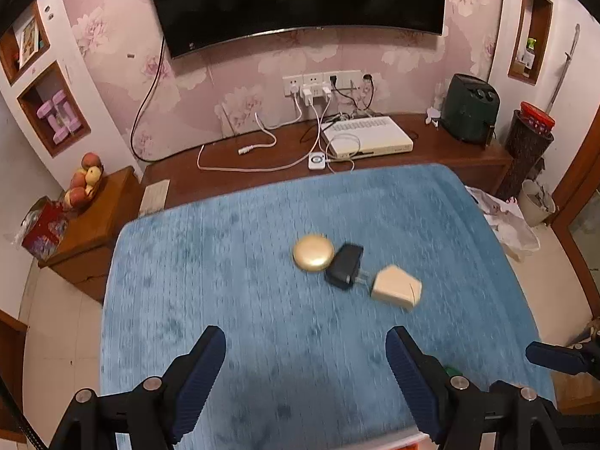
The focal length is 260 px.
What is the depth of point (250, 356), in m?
0.294
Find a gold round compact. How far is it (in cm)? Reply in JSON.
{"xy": [313, 252], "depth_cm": 34.0}
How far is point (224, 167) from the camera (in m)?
0.935
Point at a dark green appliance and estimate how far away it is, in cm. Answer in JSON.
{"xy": [471, 104], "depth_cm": 78.0}
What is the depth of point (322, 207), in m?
0.397
